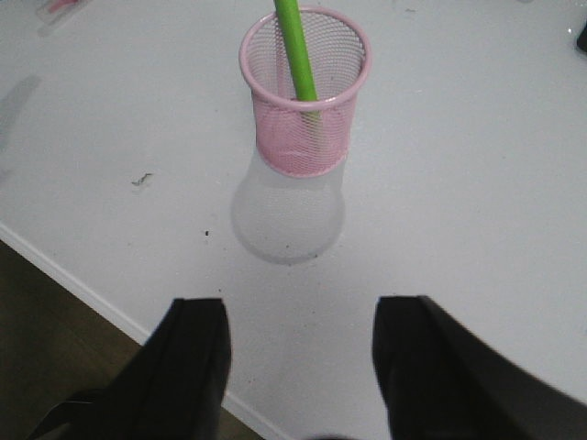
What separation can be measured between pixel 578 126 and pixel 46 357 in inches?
46.03

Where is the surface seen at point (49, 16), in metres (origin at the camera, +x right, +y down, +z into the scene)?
(-0.245, -0.196, 0.462)

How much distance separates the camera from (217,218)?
0.366m

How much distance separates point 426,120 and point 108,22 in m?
0.327

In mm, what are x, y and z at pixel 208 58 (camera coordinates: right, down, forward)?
(-79, -146, 438)

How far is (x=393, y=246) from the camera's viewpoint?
1.165ft

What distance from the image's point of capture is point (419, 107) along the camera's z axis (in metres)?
0.412

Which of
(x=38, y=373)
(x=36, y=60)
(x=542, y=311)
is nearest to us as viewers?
(x=542, y=311)

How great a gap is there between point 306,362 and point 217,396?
0.232 metres

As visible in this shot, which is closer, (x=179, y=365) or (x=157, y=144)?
(x=179, y=365)

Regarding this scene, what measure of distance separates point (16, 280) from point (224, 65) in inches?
40.67

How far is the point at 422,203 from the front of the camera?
1.218 ft

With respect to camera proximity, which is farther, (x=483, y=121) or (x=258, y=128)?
(x=483, y=121)

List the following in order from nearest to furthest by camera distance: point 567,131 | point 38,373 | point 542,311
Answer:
point 542,311 → point 567,131 → point 38,373

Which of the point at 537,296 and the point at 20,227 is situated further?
the point at 20,227

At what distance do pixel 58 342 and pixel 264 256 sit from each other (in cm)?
97.6

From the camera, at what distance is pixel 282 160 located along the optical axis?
364 millimetres

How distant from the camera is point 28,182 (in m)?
0.380

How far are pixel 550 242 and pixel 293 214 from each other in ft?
0.663

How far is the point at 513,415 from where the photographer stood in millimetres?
69

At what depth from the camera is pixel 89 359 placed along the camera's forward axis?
3.576 ft

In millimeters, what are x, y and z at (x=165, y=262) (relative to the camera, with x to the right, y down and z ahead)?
(-97, 41, 350)

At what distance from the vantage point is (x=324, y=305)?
33.5 cm
